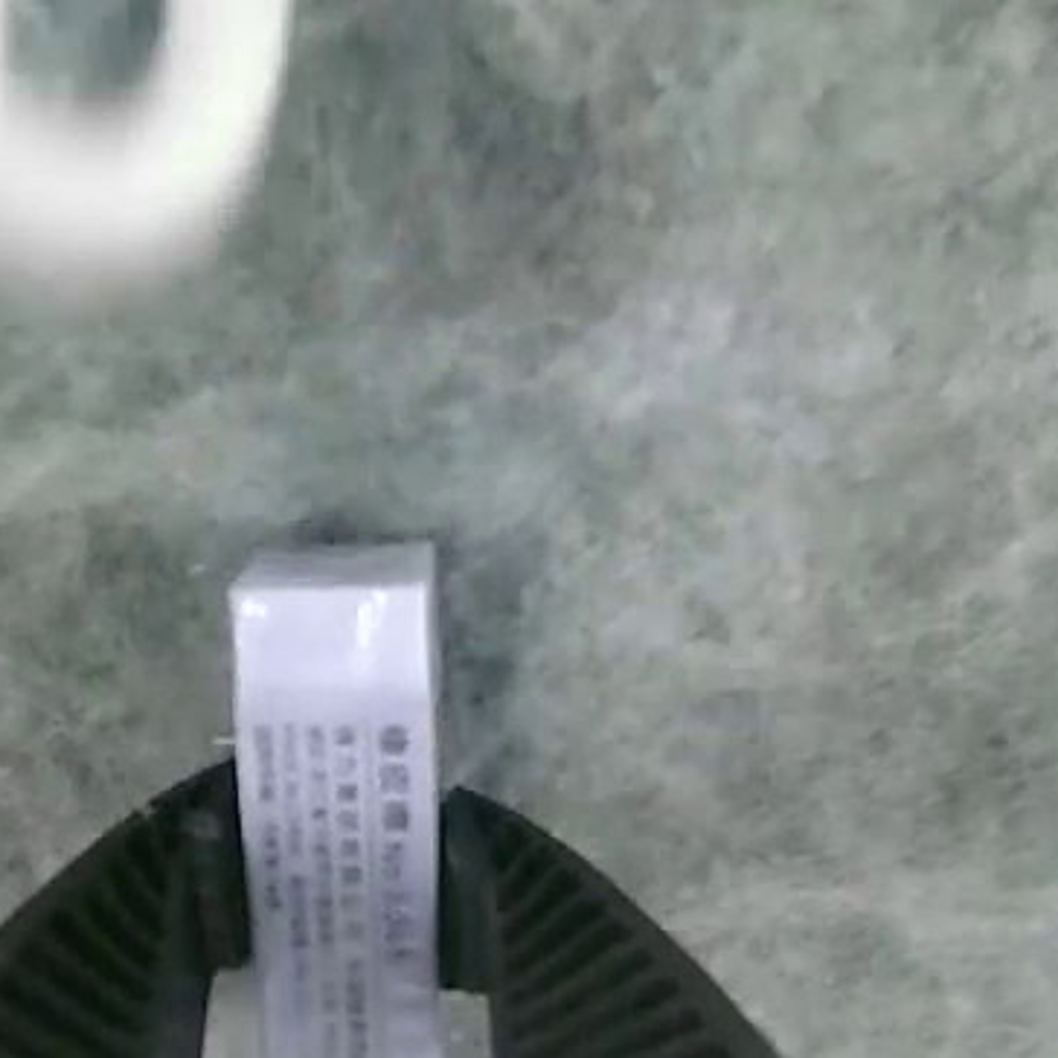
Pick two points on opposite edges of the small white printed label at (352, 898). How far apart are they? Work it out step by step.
True size: about 1.6 cm
Edges: (250, 901), (433, 896)
Size in the image = sqrt((433 - 250)^2 + (901 - 896)^2) = 183 px
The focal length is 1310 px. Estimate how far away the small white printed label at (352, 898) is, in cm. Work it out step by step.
Distance = focal length * true size / size in the image = 1310 * 1.6 / 183 = 11.5 cm
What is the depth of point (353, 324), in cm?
11.6
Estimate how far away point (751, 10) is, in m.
0.111
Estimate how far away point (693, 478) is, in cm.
12.2
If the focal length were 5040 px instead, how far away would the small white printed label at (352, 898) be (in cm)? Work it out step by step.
Distance = focal length * true size / size in the image = 5040 * 1.6 / 183 = 44.1 cm
